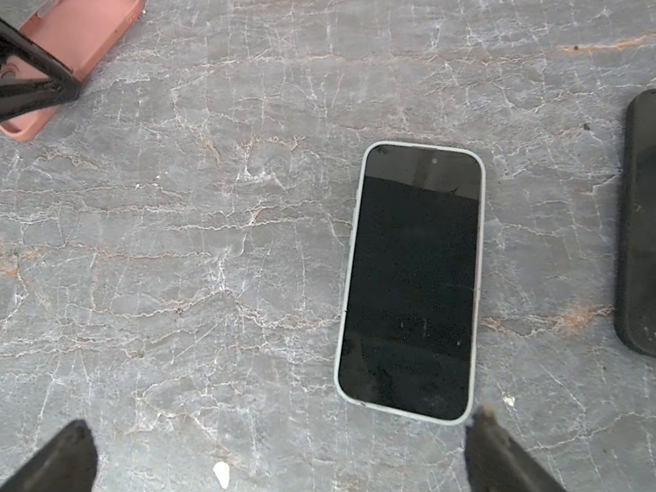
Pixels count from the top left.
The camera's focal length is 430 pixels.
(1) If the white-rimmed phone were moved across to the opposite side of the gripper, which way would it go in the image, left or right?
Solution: left
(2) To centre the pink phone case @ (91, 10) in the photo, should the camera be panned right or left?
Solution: left
